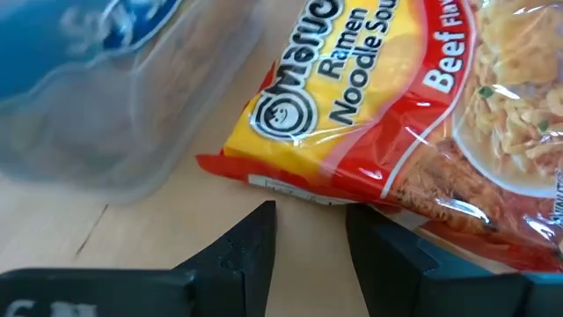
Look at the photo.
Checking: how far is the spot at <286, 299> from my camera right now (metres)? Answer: around 0.102 m
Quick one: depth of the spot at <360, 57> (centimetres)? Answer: around 10.2 cm
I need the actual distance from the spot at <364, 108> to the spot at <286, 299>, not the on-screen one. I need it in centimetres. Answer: around 7.2 cm
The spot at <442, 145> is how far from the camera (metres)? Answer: around 0.090 m
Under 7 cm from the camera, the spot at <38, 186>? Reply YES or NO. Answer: NO
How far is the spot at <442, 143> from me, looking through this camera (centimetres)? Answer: around 9.0 cm
